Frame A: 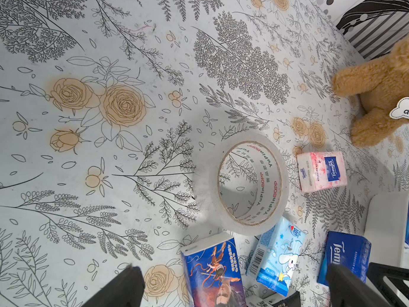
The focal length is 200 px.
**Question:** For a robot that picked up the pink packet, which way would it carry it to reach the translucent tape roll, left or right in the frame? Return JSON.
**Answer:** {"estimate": "left"}

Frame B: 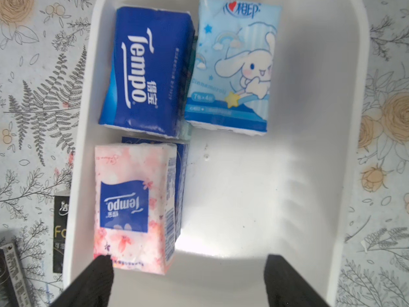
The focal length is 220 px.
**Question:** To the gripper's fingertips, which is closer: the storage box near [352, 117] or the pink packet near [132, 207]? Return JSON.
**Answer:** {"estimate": "pink packet"}

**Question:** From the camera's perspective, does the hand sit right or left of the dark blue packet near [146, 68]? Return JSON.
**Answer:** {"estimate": "right"}

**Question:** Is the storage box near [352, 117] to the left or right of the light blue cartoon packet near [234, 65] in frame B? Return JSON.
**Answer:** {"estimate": "right"}

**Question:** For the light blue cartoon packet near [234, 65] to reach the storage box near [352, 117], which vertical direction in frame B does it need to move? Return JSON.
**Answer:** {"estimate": "down"}

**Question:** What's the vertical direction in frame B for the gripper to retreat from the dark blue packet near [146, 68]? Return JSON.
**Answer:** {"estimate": "down"}

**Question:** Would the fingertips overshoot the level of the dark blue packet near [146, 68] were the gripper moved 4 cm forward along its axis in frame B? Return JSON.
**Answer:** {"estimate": false}

